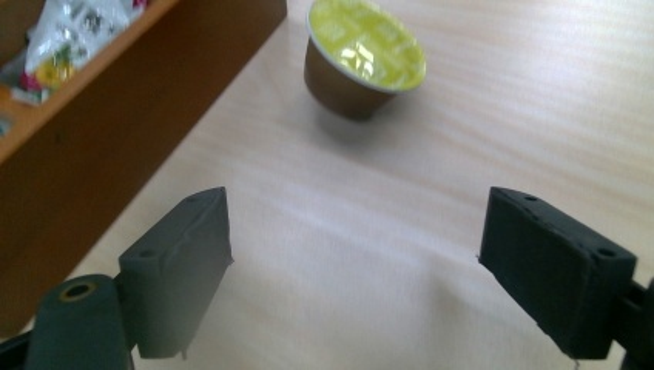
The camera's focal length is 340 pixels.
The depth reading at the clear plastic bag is 0.130 m.
